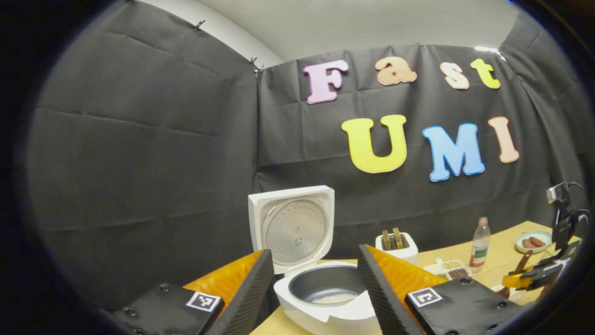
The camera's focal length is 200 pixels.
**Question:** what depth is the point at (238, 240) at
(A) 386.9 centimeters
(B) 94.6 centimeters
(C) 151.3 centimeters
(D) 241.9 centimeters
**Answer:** (B) 94.6 centimeters

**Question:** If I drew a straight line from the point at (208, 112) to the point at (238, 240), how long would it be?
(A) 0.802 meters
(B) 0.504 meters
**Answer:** (A) 0.802 meters

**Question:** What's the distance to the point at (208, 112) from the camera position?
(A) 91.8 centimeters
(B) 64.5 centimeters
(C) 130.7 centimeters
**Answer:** (A) 91.8 centimeters

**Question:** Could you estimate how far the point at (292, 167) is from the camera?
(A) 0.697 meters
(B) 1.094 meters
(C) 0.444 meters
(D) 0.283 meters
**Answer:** (B) 1.094 meters

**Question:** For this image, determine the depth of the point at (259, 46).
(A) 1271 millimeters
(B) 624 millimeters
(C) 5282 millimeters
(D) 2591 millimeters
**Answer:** (D) 2591 millimeters

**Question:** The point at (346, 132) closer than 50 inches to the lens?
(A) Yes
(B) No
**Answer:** (A) Yes

